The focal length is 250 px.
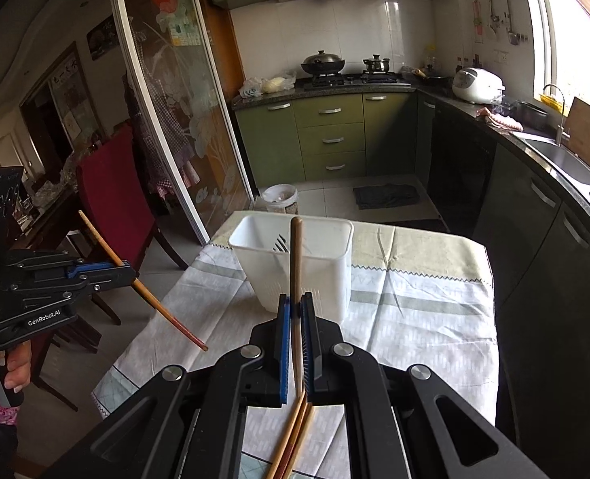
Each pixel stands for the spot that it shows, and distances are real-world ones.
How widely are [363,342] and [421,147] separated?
1.625 metres

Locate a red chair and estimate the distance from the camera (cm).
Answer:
[111, 203], 85.5 cm

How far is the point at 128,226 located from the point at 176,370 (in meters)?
1.215

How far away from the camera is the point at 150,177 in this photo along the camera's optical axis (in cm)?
121.9

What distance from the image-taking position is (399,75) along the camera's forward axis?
1.624 meters

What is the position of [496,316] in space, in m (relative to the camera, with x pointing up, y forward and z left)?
(-0.336, 0.797, -0.899)

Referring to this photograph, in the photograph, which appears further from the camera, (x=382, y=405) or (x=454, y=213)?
(x=454, y=213)

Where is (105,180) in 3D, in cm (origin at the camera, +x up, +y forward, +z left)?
(24.6, 78.9, 77.8)

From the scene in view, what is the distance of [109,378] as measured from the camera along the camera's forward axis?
31.6 cm

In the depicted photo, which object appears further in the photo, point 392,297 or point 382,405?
point 392,297

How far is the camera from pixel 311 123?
1572 mm

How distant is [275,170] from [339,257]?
1.714 m

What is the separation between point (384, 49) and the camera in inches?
60.40

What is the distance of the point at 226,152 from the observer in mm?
1472

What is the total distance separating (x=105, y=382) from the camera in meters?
0.309

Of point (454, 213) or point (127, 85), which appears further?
point (454, 213)

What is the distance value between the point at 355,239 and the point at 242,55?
6.629ft

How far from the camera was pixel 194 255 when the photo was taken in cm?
163.6
